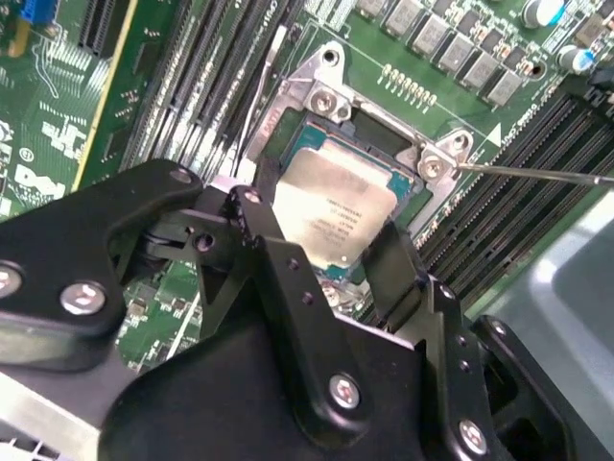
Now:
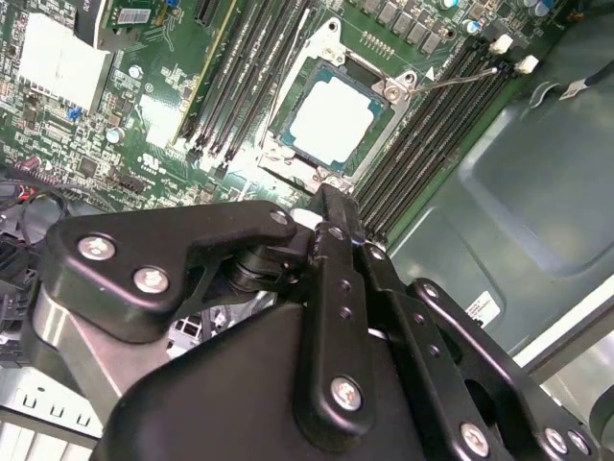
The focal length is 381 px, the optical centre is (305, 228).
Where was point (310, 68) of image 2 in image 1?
[291, 127]
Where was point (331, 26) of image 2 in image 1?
[328, 56]
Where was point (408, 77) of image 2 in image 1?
[457, 140]
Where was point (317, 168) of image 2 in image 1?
hidden
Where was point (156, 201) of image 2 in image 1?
hidden
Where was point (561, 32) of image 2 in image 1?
out of view
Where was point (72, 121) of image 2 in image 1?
out of view
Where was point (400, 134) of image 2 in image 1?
[440, 226]
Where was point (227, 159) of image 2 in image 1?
hidden
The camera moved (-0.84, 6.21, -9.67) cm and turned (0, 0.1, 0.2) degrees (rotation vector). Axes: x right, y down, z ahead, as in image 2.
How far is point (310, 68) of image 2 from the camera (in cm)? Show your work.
In image 1: (291, 127)
Lens distortion: small
With the camera's turn undone = (291, 127) rotated by (0, -0.1, -0.2) degrees = (290, 127)
Shift in y = 127 - 68 = 59 px
Pixels from centre = 127 - 228 = -101 px
Depth = (focal length * move down - pixels from centre * move ahead) / shift = (381 * 6.21 - (-101) * (-9.67)) / 59 = (2366.01 - 976.67) / 59 = 1389.34 / 59 = 23.5 cm
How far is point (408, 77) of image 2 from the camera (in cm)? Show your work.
In image 1: (457, 140)
Lens distortion: small
With the camera's turn undone = (457, 140) rotated by (0, -0.1, -0.2) degrees = (456, 140)
Shift in y = 140 - 77 = 63 px
Pixels from centre = 140 - 228 = -88 px
Depth = (focal length * move down - pixels from centre * move ahead) / shift = (381 * 6.21 - (-88) * (-9.67)) / 63 = (2366.01 - 850.96) / 63 = 1515.05 / 63 = 24.0 cm
